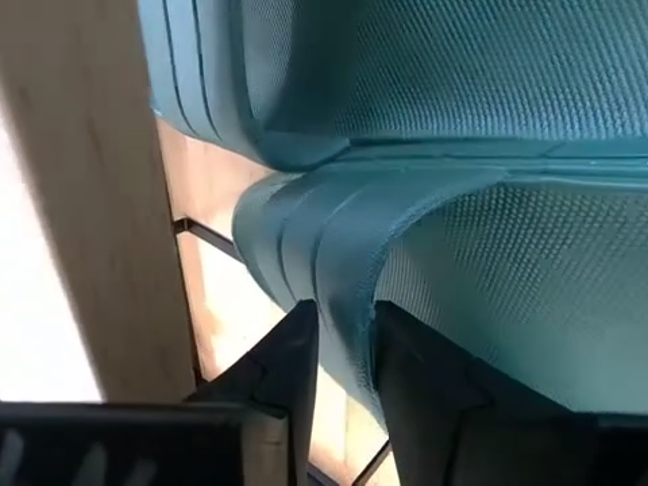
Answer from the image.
the depth at the spot at pixel [436, 377] in cm? Digits only.
6.9
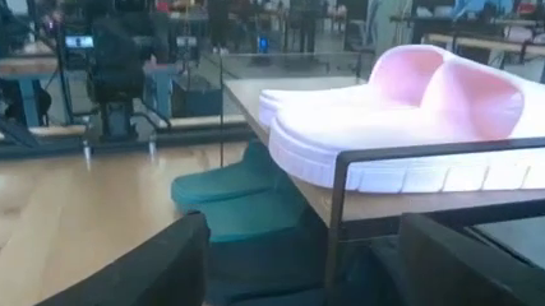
the depth at the spot at pixel [465, 128] in cm? Digits only.
26.5
